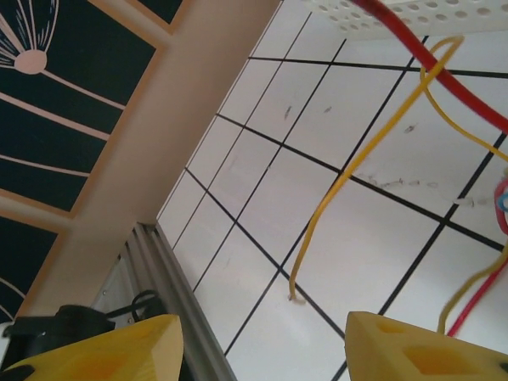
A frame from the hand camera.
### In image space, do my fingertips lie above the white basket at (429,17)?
no

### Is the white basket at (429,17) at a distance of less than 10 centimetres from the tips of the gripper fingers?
no

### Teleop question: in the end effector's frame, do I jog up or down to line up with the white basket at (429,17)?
up

